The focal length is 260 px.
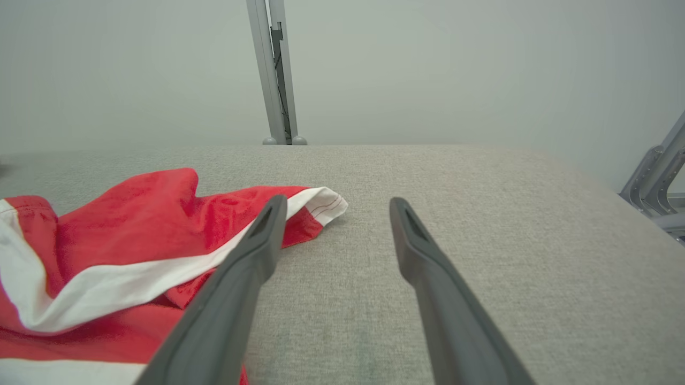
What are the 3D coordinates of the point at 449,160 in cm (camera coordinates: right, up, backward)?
(14.0, 3.8, -34.1)

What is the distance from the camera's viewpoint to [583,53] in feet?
1.842

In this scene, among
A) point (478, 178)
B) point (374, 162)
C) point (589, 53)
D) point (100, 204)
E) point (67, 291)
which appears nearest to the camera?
point (67, 291)

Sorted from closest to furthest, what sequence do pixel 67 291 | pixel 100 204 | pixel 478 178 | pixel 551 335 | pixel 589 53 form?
pixel 67 291 → pixel 551 335 → pixel 100 204 → pixel 478 178 → pixel 589 53

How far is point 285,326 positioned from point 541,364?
0.149 m

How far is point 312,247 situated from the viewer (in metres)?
0.209

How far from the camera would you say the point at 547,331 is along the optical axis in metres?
0.155

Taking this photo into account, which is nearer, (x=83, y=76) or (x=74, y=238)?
(x=74, y=238)

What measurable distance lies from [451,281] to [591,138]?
89.3 cm

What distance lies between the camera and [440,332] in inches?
2.50

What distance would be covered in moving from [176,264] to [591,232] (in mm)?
325

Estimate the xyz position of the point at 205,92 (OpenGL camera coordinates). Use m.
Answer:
(-0.324, 0.233, -0.621)

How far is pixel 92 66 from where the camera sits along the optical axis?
0.587 meters

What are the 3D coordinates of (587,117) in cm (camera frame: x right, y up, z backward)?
(62.8, 18.3, -64.3)

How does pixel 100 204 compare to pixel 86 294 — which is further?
pixel 100 204

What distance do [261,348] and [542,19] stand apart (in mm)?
753

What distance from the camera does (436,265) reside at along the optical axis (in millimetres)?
75

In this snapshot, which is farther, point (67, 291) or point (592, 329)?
point (592, 329)

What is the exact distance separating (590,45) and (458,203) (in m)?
0.625

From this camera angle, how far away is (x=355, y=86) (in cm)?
61.7

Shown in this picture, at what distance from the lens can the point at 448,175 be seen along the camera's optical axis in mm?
303

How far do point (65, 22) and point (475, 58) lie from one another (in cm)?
91.2

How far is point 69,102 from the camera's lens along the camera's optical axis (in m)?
0.637
